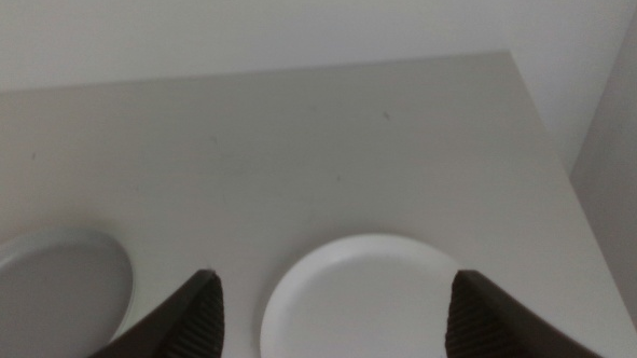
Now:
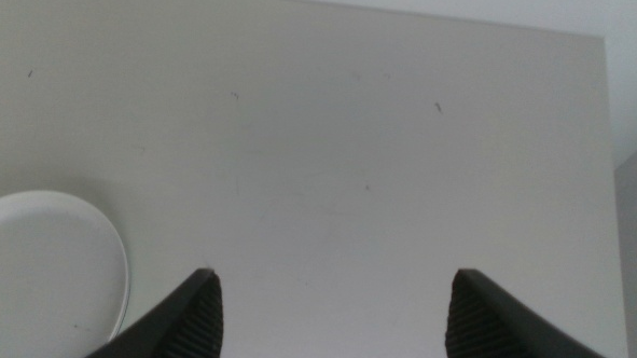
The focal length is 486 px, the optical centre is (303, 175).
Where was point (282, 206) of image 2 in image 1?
[267, 207]
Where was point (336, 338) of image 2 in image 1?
[330, 295]
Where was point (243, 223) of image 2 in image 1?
[234, 226]
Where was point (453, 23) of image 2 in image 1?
[387, 61]
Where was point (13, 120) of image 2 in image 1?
[25, 187]
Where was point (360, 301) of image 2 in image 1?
[346, 264]
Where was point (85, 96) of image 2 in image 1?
[87, 160]
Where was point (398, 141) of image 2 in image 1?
[358, 145]
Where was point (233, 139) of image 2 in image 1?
[218, 168]
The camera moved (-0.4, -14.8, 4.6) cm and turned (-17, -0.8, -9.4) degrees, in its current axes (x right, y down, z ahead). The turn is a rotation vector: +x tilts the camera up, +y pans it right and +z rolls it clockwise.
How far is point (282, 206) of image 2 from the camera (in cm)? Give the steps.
Match in image 1: (267, 207)
Lens distortion: small
With the camera's turn undone = (267, 207) rotated by (17, 0.8, 9.4) degrees = (280, 55)
Shift in y = 55 − 206 = -151 px
Pixels from centre = 55 − 175 = -120 px
Depth = (focal length × move down − pixels from centre × move ahead) ÷ shift = (486 × (-14.8) − (-120) × 4.6) ÷ (-151) = (-7192.8 − (-552)) ÷ (-151) = -6640.8 ÷ (-151) = 44.0 cm
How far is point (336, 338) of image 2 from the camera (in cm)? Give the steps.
Match in image 1: (330, 295)
Lens distortion: small
With the camera's turn undone = (330, 295) rotated by (17, 0.8, 9.4) degrees = (328, 152)
Shift in y = 152 − 338 = -186 px
Pixels from centre = 152 − 175 = -23 px
Depth = (focal length × move down − pixels from centre × move ahead) ÷ shift = (486 × (-14.8) − (-23) × 4.6) ÷ (-186) = (-7192.8 − (-105.8)) ÷ (-186) = -7087 ÷ (-186) = 38.1 cm
